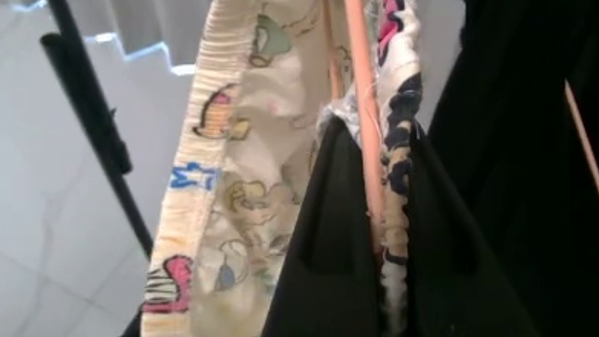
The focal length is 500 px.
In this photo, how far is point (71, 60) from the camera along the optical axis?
2.116ft

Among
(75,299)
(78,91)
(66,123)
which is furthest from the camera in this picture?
(66,123)

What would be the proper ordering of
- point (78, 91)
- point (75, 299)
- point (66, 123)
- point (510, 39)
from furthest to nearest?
point (66, 123) → point (75, 299) → point (78, 91) → point (510, 39)

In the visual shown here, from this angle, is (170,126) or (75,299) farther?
(170,126)

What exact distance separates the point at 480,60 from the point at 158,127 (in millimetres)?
1156

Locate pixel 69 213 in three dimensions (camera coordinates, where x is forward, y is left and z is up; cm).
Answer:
(131.1, 58.4, -11.3)

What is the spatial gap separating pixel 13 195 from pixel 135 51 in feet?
1.892

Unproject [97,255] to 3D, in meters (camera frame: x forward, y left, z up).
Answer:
(1.249, 0.488, -0.208)

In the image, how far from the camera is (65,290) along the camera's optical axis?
1199 mm

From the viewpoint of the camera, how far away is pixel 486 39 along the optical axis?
0.466 metres

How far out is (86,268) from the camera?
122.9 centimetres

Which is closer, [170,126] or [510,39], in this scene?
[510,39]

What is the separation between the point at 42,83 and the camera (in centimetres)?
155.8

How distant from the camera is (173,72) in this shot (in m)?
1.593

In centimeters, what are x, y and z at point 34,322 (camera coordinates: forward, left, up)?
(115.7, 58.6, -34.0)

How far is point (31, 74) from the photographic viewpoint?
1578 millimetres

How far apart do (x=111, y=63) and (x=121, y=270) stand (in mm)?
722

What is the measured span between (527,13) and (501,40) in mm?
34

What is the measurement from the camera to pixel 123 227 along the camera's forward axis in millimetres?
1293

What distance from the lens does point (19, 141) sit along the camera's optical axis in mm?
1436

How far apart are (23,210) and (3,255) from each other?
122mm

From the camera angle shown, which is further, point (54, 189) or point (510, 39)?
point (54, 189)

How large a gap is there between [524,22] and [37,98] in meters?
1.481
